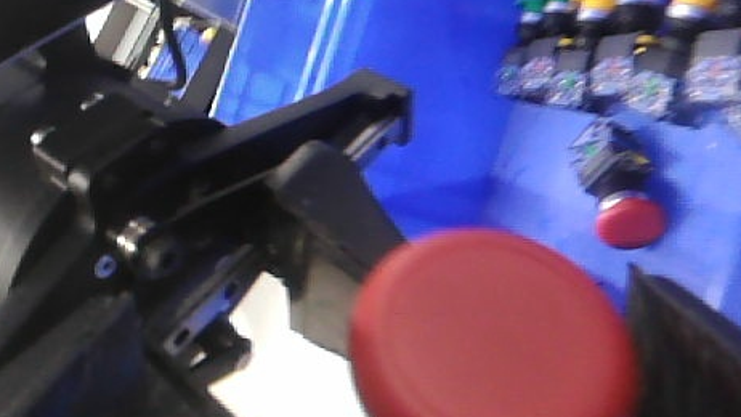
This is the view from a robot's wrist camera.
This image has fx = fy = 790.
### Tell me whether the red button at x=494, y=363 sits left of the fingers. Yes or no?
no

